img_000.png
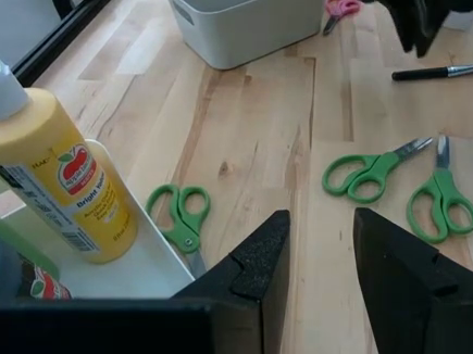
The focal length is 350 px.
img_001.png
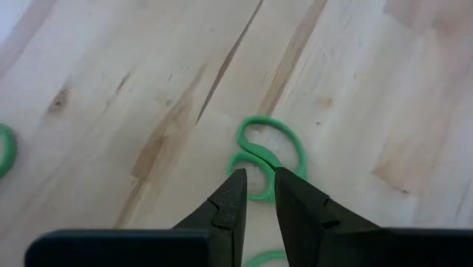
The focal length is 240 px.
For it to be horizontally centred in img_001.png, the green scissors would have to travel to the right.
